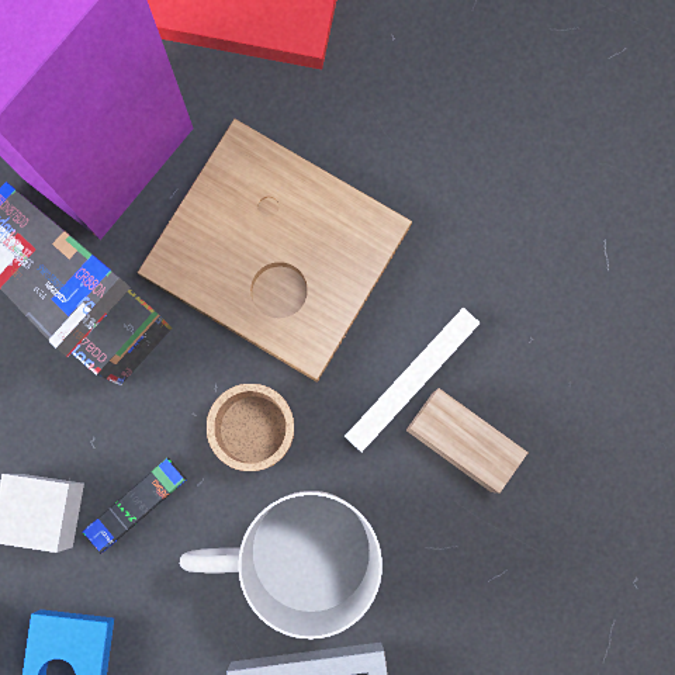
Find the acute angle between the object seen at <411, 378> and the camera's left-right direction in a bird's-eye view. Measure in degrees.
47 degrees
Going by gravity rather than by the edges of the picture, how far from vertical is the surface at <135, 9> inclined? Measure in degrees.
0 degrees
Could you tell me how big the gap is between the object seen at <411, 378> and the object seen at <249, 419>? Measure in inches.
1.3 inches
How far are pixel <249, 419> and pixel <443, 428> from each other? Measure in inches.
5.0 inches
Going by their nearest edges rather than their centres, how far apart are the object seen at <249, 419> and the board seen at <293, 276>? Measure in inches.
0.8 inches
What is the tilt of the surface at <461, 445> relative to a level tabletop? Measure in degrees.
0 degrees
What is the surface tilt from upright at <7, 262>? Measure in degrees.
49 degrees
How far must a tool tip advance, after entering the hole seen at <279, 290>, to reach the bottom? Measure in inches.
0.6 inches
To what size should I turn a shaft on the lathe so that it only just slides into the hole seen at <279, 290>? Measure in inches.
1.5 inches
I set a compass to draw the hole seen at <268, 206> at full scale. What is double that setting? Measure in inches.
0.5 inches
